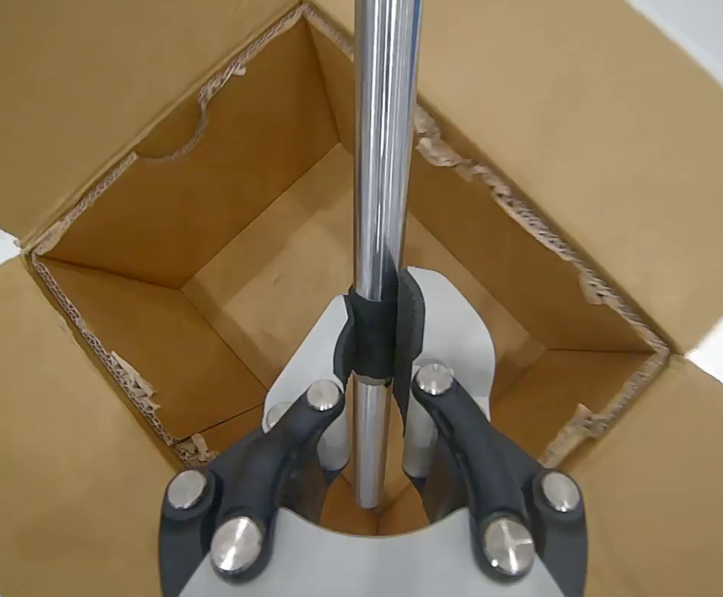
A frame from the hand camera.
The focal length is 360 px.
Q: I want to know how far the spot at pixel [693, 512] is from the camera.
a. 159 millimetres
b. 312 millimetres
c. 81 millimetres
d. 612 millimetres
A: a
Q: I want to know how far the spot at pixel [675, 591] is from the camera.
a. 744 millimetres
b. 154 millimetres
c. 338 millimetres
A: b
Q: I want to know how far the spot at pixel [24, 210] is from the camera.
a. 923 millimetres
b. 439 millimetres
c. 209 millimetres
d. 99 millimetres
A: c
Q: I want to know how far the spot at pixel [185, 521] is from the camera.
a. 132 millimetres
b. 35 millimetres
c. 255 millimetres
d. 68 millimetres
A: d
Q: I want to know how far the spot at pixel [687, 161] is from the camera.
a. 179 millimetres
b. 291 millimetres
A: a
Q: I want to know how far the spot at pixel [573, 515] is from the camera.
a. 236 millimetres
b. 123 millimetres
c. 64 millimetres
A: c
